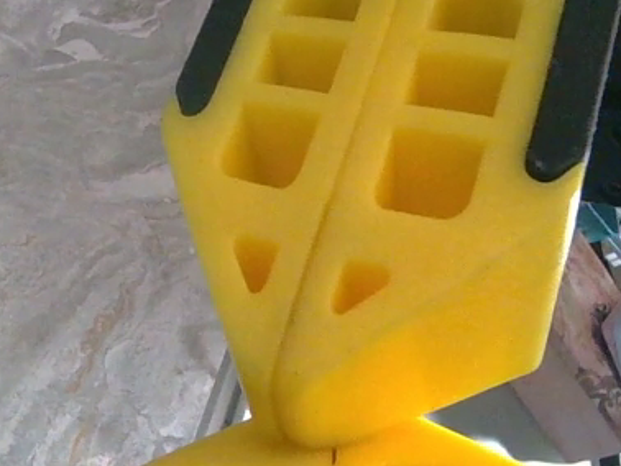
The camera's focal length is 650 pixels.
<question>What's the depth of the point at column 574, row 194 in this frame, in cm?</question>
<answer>6.5 cm</answer>
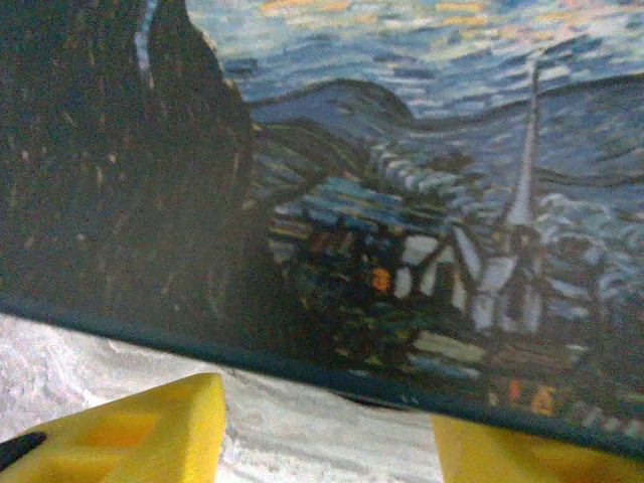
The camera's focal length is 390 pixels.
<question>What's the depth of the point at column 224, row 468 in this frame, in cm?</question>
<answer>11.8 cm</answer>
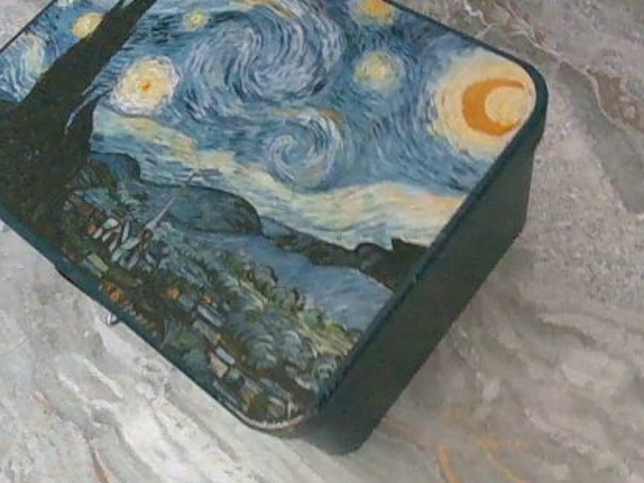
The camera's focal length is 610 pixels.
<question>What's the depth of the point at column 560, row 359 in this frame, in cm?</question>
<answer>21.0 cm</answer>
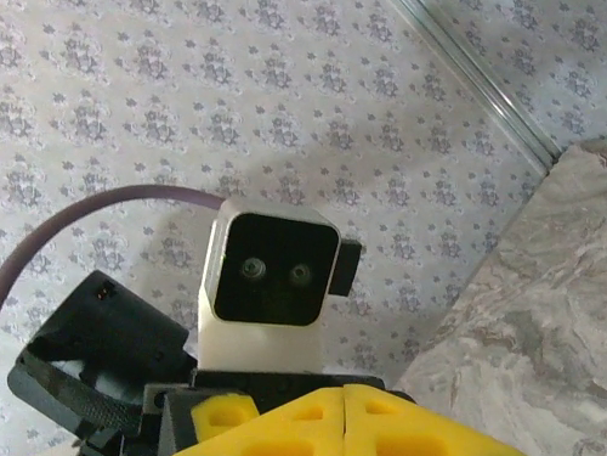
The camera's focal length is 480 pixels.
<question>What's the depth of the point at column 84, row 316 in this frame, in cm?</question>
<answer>22.5 cm</answer>
